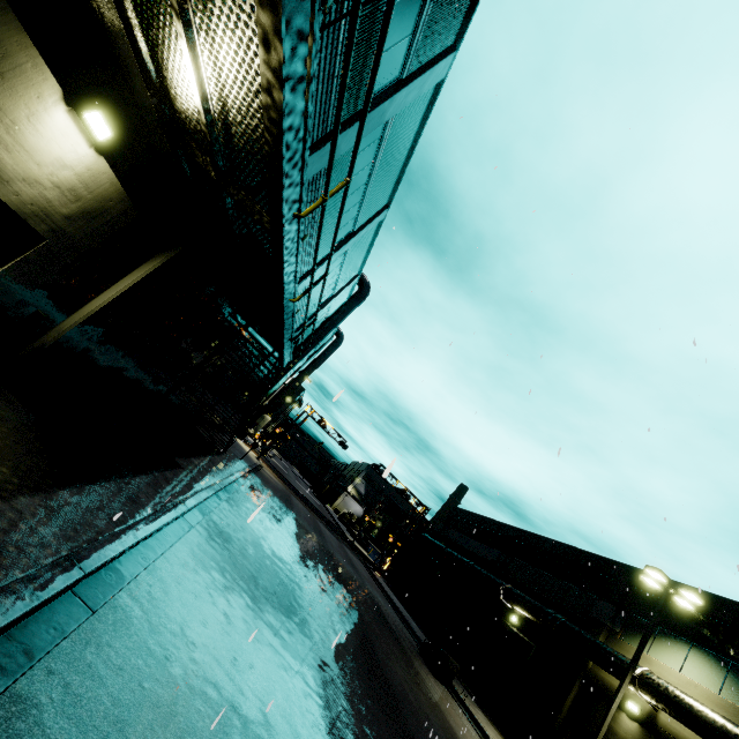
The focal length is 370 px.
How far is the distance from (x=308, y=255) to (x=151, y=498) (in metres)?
11.4

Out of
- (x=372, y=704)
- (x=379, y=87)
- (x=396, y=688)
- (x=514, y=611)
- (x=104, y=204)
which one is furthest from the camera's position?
(x=514, y=611)

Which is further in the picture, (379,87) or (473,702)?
(473,702)

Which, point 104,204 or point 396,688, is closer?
point 104,204

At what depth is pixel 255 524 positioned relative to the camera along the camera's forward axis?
15000mm

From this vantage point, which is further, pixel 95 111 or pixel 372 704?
pixel 372 704

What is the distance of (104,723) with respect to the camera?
3484 mm

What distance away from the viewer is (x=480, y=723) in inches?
648

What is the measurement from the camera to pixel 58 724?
316 centimetres

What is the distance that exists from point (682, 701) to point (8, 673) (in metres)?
20.6

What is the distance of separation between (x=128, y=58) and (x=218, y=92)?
68.9 inches

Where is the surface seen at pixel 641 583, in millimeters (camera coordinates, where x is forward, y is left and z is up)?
(19391, -14270, -11241)

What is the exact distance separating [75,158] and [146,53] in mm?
1814

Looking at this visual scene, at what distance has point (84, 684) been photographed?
3.65m

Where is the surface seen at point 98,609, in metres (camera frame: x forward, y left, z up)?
(4.52, 3.31, -2.93)

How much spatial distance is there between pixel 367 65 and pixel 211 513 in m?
13.2

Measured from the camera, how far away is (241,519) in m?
14.0

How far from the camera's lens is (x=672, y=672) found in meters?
15.9

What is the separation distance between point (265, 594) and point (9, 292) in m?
8.48

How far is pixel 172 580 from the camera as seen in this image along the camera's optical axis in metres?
6.52

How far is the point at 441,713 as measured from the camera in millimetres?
13836

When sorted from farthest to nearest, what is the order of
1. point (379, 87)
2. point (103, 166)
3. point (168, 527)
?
1. point (379, 87)
2. point (168, 527)
3. point (103, 166)

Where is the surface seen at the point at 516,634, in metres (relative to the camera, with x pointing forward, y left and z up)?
(23.72, -9.45, -17.01)
